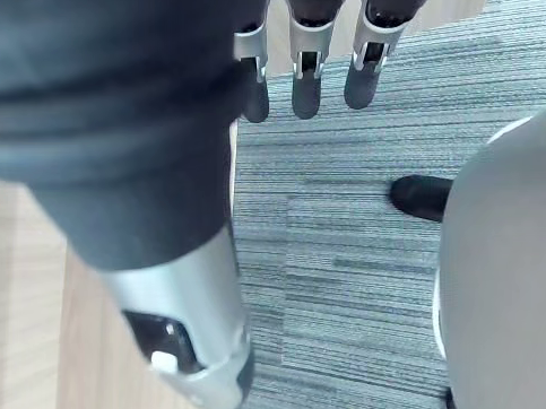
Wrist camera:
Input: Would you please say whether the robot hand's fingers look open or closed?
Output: They look open.
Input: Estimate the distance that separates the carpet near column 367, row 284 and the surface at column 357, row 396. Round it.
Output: ~19 cm.
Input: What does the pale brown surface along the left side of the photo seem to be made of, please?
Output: It seems to be made of wood or a wood-look material.
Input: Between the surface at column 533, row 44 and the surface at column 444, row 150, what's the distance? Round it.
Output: ~20 cm.
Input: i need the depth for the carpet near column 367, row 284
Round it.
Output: ~59 cm.
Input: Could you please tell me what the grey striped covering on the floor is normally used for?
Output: It is normally used to cover a floor and make it softer to walk on.
